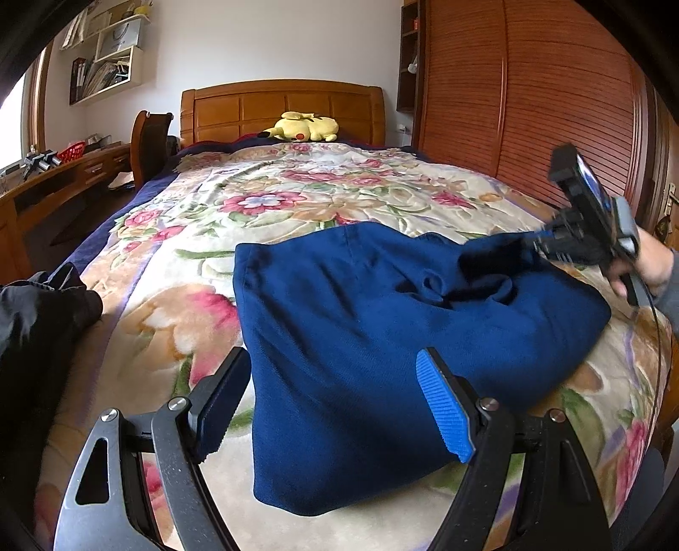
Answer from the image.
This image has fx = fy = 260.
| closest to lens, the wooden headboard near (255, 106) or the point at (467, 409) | The point at (467, 409). |
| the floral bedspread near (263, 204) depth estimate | 56.0 centimetres. |
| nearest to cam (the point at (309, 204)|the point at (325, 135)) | The point at (309, 204). |
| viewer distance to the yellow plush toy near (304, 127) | 133.6 centimetres. |
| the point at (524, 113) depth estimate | 70.1 centimetres. |
